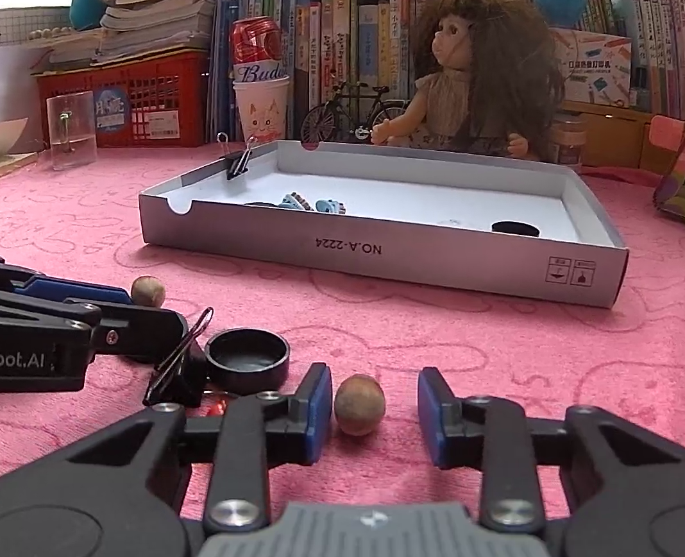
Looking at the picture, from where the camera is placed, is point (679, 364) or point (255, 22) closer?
point (679, 364)

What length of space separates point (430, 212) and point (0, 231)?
1.236 ft

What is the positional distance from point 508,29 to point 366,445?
17.95 inches

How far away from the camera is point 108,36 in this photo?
0.647 metres

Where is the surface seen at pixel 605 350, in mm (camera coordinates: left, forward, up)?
(-123, 199, -35)

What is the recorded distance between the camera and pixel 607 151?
0.538 meters

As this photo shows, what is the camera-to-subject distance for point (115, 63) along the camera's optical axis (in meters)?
0.658

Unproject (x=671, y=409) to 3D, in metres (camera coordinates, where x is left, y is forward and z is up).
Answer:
(-0.133, 0.156, -0.055)

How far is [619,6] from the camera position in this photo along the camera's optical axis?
0.507 meters

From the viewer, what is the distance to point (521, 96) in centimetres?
45.5

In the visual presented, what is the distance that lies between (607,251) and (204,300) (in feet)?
0.696

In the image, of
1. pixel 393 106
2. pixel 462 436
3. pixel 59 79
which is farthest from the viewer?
pixel 59 79

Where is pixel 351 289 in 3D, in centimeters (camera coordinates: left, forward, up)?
(-0.5, 25.7, -0.6)

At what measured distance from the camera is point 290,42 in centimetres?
63.9

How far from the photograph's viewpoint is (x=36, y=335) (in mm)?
104

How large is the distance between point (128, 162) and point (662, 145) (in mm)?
652

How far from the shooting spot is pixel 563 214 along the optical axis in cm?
37.8

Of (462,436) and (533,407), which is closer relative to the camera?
(462,436)

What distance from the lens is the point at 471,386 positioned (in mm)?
183

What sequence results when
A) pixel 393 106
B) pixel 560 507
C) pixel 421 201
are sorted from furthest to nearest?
pixel 393 106 > pixel 421 201 > pixel 560 507

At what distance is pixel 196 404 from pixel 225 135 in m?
0.618

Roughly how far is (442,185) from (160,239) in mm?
273
